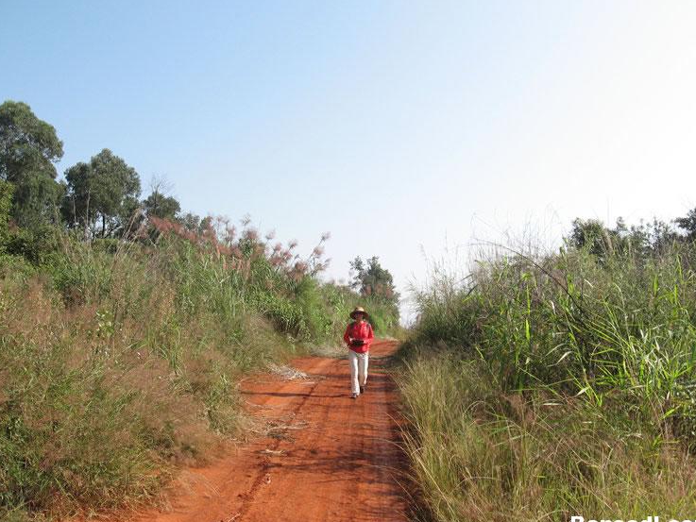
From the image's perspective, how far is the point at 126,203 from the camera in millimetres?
31425

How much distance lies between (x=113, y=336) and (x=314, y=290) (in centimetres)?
1105

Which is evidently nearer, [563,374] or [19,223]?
[563,374]

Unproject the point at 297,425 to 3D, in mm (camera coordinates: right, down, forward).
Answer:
(-707, 2320, 7085)

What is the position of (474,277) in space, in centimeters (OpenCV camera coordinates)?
(243, 33, 965)

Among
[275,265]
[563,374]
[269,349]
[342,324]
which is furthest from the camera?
[342,324]

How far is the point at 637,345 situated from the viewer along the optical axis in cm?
511

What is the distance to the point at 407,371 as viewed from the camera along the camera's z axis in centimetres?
1034

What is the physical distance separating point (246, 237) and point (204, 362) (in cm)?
963

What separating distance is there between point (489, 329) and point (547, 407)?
227 cm

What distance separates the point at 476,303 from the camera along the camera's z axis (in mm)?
9347

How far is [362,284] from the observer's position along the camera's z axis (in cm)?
3273

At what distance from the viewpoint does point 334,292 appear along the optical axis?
2079 cm

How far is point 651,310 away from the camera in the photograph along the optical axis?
5395 mm

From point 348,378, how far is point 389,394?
1.82 m

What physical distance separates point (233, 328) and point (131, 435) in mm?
5387

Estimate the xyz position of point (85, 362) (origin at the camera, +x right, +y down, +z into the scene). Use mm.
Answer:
(-2386, 919, 4553)

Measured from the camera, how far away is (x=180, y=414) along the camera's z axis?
5180 millimetres

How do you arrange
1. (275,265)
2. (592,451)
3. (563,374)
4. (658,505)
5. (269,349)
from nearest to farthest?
1. (658,505)
2. (592,451)
3. (563,374)
4. (269,349)
5. (275,265)

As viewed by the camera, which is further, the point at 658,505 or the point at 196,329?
the point at 196,329

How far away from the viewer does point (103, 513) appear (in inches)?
157

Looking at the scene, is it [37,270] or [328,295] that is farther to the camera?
[328,295]

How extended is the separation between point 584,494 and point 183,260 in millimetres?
9711
